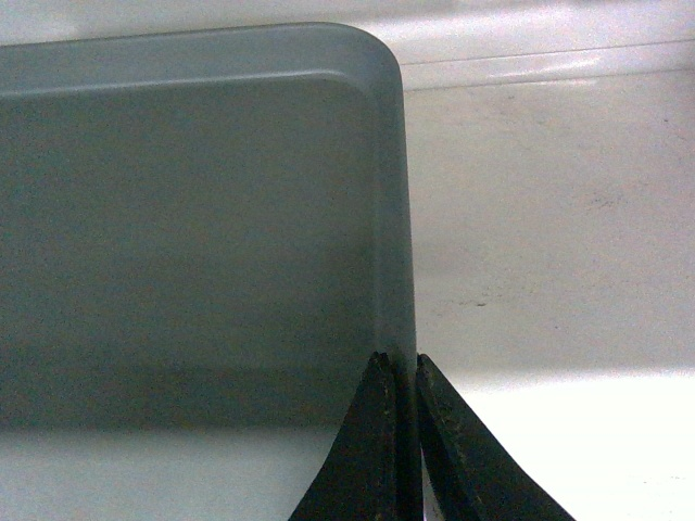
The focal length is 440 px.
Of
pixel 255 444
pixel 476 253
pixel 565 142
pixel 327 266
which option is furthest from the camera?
pixel 565 142

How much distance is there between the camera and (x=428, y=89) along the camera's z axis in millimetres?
309

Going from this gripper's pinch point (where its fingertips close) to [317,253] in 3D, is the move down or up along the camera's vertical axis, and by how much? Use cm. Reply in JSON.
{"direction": "up", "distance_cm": 2.7}

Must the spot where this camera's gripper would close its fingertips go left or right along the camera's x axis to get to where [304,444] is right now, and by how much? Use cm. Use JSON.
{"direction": "left", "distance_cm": 2.0}

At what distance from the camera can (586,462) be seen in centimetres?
16.0

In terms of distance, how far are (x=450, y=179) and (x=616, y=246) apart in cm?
9.5

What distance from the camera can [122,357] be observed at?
0.372 feet

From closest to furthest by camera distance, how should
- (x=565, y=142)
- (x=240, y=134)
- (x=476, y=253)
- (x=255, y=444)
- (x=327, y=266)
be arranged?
(x=255, y=444) → (x=327, y=266) → (x=240, y=134) → (x=476, y=253) → (x=565, y=142)

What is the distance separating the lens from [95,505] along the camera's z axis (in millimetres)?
97

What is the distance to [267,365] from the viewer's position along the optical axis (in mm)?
109

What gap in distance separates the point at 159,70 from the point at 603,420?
0.220 metres

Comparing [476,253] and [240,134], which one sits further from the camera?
[476,253]

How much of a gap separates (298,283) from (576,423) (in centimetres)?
12.6

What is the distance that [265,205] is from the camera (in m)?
0.135

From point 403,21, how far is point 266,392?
257mm

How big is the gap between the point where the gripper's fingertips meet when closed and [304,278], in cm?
3.6

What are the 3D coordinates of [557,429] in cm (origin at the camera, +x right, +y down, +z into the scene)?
(7.9, 6.4, 16.8)

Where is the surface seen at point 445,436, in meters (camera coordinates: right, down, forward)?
(0.015, 0.029, 0.072)

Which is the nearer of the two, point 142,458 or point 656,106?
point 142,458

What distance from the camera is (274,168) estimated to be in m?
0.143

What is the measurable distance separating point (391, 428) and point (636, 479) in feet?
0.437

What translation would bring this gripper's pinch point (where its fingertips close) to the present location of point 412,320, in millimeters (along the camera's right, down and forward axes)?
(5, -10, 4)

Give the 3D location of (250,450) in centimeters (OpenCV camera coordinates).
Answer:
(-2.4, 4.2, 9.9)

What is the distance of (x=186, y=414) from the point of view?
104mm

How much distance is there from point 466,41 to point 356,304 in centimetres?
24.2

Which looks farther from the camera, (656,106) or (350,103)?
(656,106)

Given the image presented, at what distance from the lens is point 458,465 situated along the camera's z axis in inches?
2.63
